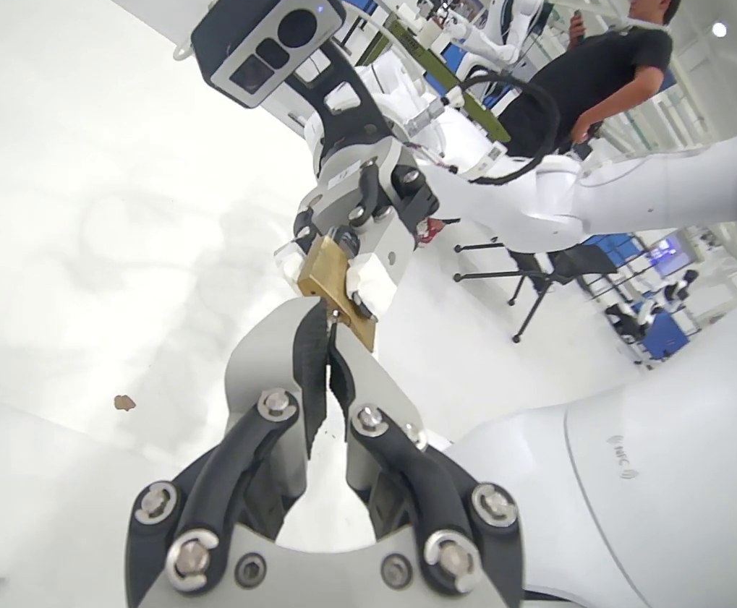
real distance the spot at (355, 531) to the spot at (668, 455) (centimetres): 26.3
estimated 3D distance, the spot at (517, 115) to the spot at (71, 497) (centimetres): 221.7
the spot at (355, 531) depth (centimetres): 28.7
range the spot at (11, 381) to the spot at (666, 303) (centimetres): 634.4
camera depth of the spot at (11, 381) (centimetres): 18.2
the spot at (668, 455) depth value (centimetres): 27.7
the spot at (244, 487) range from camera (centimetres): 6.7
